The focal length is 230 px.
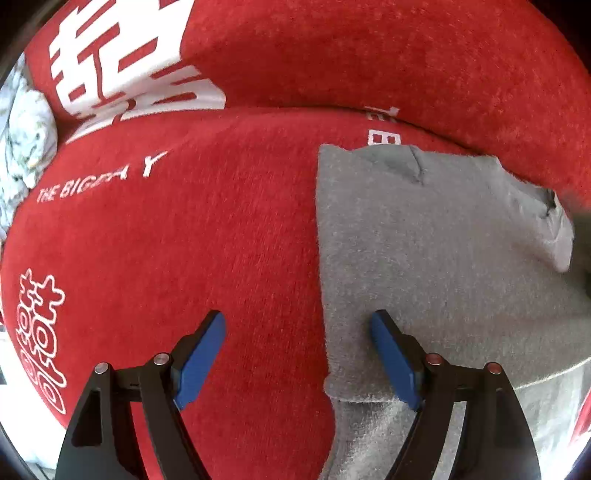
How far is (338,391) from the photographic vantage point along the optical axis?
102mm

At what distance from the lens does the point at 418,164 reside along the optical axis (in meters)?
0.161

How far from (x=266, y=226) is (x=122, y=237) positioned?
5.87 inches

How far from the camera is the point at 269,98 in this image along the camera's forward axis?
217 millimetres

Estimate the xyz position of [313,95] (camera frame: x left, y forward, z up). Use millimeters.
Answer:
(-17, 201, 165)

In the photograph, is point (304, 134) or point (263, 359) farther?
point (304, 134)

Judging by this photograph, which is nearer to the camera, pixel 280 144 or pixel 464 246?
pixel 464 246

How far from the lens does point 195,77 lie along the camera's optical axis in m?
0.187

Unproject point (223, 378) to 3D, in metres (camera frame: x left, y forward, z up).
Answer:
(0.055, 0.145, -0.095)

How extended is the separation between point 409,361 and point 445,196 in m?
0.138

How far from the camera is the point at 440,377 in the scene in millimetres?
61

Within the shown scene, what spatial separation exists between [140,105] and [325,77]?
285 mm

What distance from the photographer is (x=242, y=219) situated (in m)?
0.184

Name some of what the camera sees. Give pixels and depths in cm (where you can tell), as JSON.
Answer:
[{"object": "pale crumpled cloth", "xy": [26, 140]}, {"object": "red blanket", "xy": [203, 240], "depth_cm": 18.0}, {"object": "grey knit garment", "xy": [425, 259], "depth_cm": 13.1}]

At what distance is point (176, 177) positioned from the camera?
0.198 metres

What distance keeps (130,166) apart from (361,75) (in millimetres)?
270

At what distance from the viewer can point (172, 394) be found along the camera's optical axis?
0.196 feet
